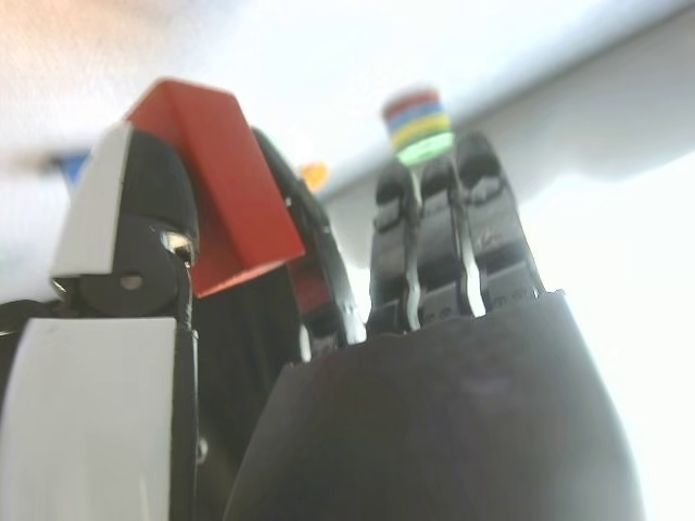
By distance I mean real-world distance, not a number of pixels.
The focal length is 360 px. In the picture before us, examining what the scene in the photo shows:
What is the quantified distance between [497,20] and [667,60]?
187mm

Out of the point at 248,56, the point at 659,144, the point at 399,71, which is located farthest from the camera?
the point at 659,144

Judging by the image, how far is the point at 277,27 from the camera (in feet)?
0.43

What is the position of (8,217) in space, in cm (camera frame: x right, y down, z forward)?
(-21.0, -3.4, 20.0)

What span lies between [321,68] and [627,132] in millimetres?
266

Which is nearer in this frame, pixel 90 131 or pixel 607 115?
pixel 90 131

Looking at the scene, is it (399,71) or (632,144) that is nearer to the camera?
(399,71)

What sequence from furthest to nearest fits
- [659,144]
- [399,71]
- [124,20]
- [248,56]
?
[659,144]
[399,71]
[248,56]
[124,20]

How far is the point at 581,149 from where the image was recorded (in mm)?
314

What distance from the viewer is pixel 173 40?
0.388 feet

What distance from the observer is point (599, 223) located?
0.33m

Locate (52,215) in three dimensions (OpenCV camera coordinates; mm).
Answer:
(-201, -39, 221)

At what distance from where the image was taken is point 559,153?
32.5 centimetres

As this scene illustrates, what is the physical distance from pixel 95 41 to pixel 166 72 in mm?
28

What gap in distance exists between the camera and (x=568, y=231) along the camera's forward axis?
13.67 inches

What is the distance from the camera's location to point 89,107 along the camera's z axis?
0.446 feet

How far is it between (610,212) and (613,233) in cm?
2.1

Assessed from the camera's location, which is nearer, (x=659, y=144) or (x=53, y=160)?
(x=53, y=160)

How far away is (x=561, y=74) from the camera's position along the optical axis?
0.31 meters

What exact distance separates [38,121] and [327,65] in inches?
4.67

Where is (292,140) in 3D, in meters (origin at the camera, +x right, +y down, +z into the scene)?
(-0.054, -0.094, 0.246)

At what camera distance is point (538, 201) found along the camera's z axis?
0.35 meters

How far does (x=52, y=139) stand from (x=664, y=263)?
0.43m
